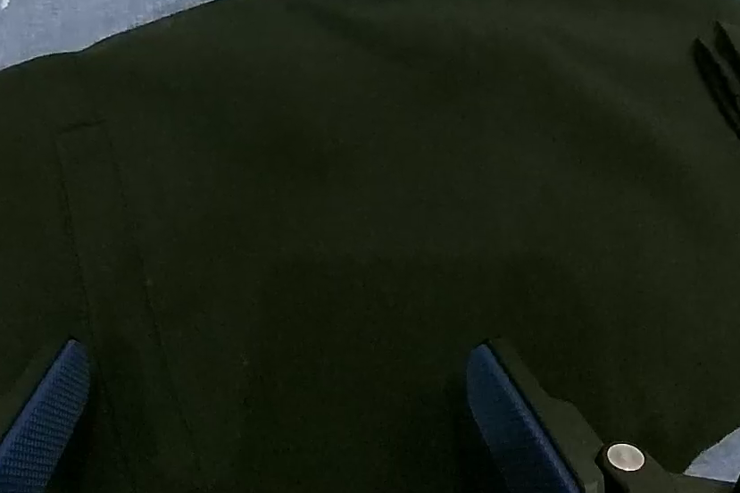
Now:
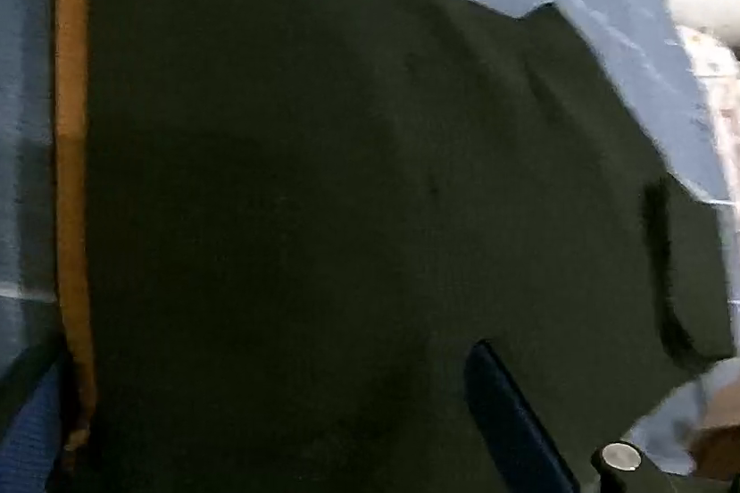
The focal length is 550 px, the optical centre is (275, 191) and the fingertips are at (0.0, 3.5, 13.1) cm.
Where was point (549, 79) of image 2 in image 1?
[388, 7]
